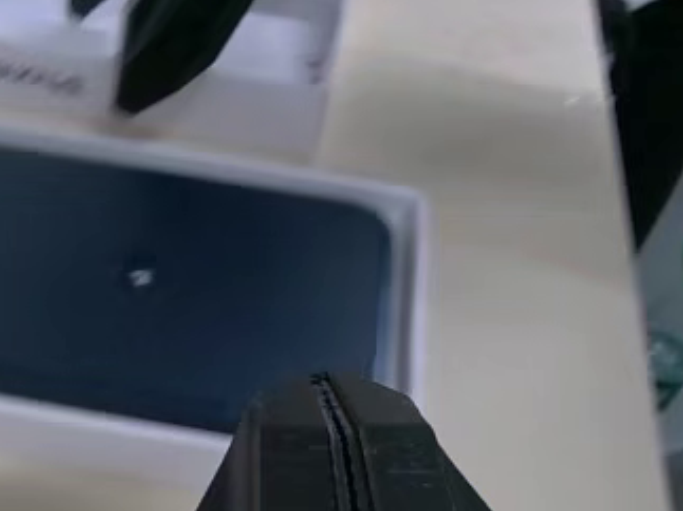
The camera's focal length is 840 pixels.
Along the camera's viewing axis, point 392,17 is thirty-three centimetres out.
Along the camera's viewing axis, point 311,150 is twenty-six centimetres out.
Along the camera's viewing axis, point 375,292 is twenty centimetres out.
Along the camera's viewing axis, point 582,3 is thirty-eight centimetres out.
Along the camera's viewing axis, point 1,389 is sixteen centimetres out.
